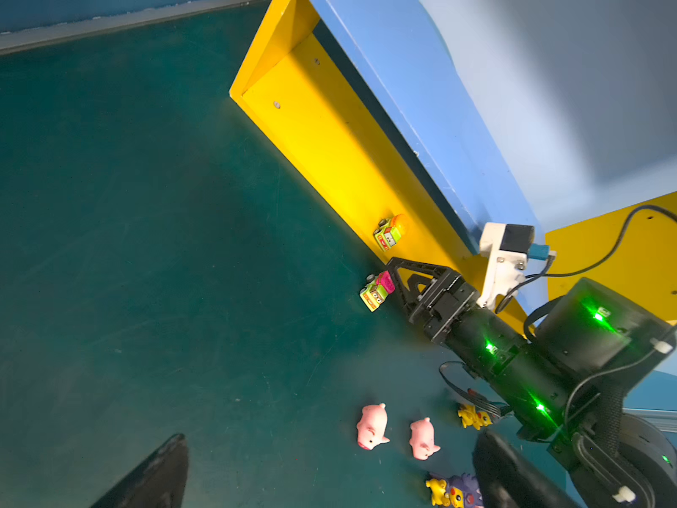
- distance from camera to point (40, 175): 21 centimeters
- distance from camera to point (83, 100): 24 centimeters
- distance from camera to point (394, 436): 35 centimeters
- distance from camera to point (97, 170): 23 centimeters
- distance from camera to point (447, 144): 33 centimeters
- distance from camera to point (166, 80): 29 centimeters
